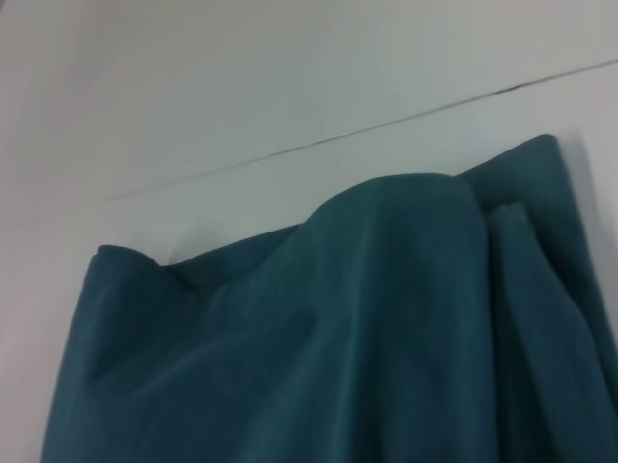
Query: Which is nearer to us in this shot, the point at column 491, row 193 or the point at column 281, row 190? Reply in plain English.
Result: Of the point at column 491, row 193 and the point at column 281, row 190, the one in front from the camera's view is the point at column 491, row 193.
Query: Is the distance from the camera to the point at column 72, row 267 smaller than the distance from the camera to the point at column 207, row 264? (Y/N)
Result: N.
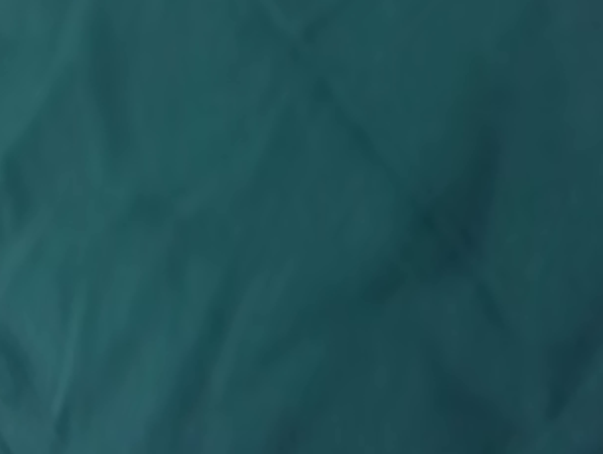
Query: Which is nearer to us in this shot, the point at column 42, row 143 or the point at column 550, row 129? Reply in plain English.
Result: Of the point at column 42, row 143 and the point at column 550, row 129, the one in front from the camera's view is the point at column 550, row 129.
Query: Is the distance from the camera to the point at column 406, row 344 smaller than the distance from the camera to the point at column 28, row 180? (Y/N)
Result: Y.
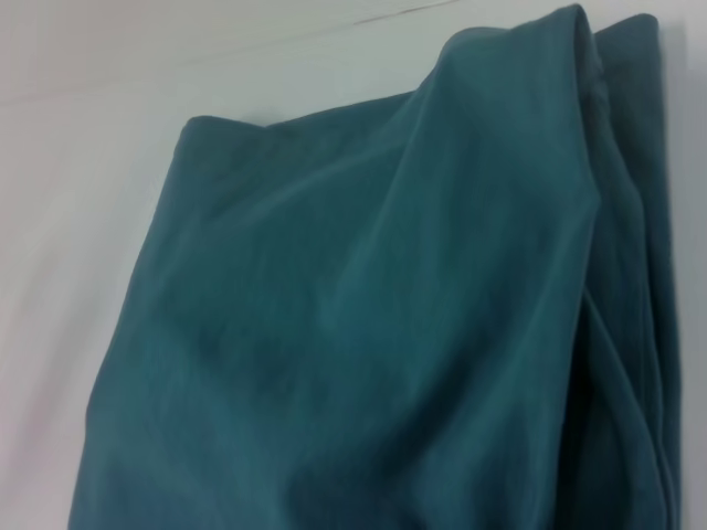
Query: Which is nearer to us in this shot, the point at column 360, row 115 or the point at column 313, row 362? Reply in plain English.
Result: Of the point at column 360, row 115 and the point at column 313, row 362, the one in front from the camera's view is the point at column 313, row 362.
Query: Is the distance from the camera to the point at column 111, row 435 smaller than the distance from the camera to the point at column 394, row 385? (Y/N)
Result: N.
